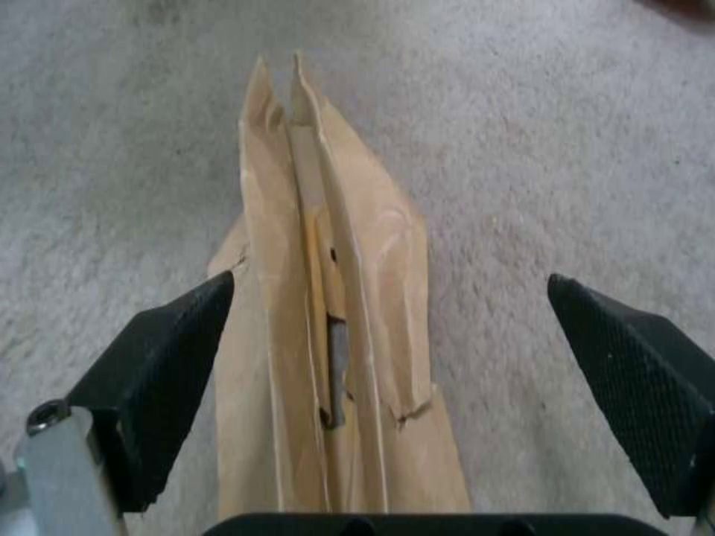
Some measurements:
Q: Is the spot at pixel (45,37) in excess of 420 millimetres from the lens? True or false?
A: false
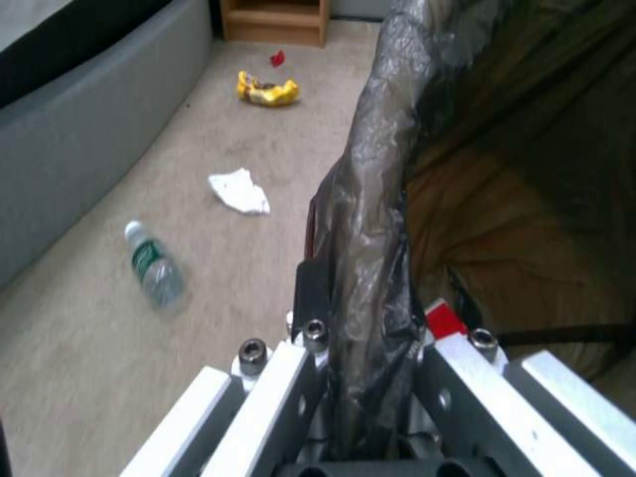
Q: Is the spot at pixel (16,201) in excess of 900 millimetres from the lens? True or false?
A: false
